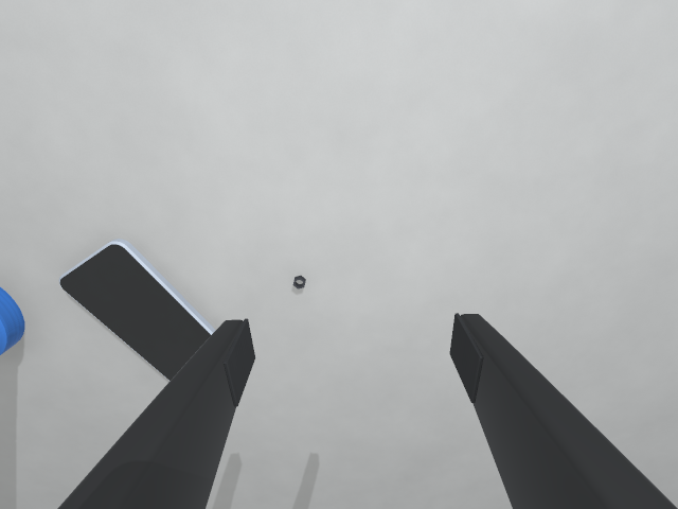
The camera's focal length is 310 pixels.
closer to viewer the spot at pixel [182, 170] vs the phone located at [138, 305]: The spot at pixel [182, 170]
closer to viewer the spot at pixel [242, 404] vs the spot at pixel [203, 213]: The spot at pixel [203, 213]
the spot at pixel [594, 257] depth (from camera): 26 centimeters
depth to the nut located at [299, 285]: 26 centimeters
